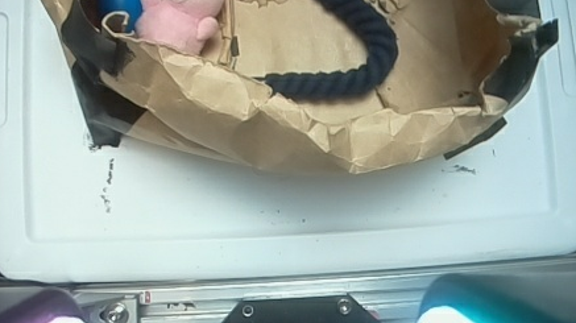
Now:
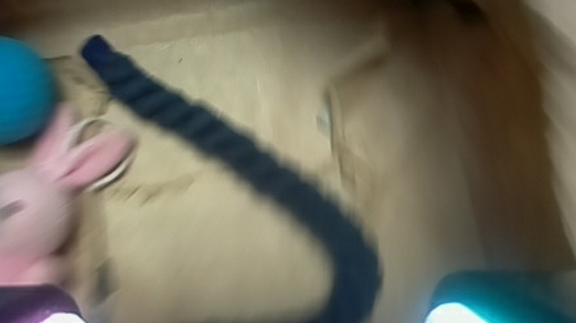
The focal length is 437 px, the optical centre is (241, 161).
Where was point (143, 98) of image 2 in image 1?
out of view
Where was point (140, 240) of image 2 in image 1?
[255, 26]
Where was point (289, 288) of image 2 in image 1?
[341, 61]
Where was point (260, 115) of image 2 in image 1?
out of view
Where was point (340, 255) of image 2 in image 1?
[373, 45]
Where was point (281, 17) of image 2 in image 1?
out of view
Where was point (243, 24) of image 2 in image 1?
out of view
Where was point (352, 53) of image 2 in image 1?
out of view
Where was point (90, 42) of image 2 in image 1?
out of view
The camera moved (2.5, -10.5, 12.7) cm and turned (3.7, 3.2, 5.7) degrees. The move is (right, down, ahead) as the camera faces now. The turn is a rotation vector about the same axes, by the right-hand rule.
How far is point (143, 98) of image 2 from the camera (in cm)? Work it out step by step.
Same point in image 1: out of view, so can't triangulate
Estimated depth: about 18.4 cm
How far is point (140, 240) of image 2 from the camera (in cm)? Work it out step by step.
Same point in image 1: (255, 26)
Lens distortion: small
Corrected for the turn = (255, 26) rotated by (-3.7, -3.2, -5.7) degrees = (219, 57)
Disparity in y = 57 - 240 = -183 px
Pixels from centre = 57 - 161 = -104 px
Depth = (focal length * move down - pixels from centre * move ahead) / disparity = (437 * (-10.5) - (-104) * 12.7) / (-183) = (-4588.5 - (-1320.8)) / (-183) = -3267.7 / (-183) = 17.9 cm
